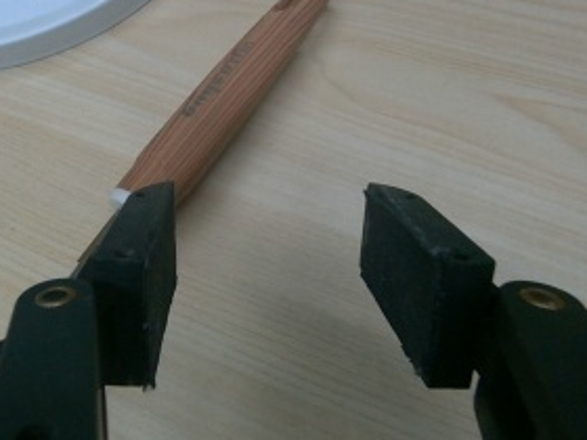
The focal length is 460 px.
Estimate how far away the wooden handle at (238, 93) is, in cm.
15.3
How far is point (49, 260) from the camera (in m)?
0.153
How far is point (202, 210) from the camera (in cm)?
15.6
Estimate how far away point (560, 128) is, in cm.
15.5
